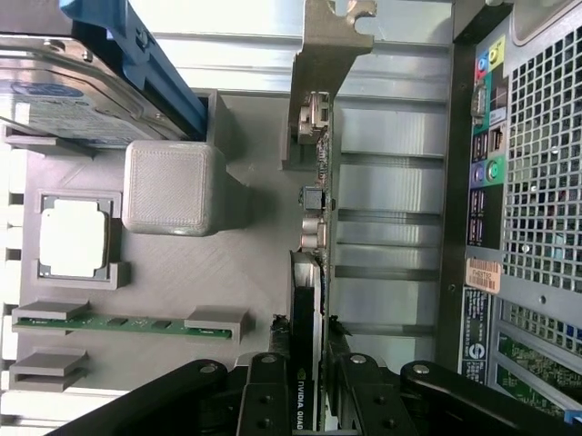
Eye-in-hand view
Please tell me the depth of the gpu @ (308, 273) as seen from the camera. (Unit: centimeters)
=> 13.9 centimeters
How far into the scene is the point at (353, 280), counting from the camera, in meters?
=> 0.252 meters
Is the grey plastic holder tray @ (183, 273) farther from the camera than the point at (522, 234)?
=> yes
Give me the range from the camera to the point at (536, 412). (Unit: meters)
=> 0.081 meters
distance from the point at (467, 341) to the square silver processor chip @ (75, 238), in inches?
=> 10.5 inches
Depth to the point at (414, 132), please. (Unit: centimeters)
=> 25.1 centimeters
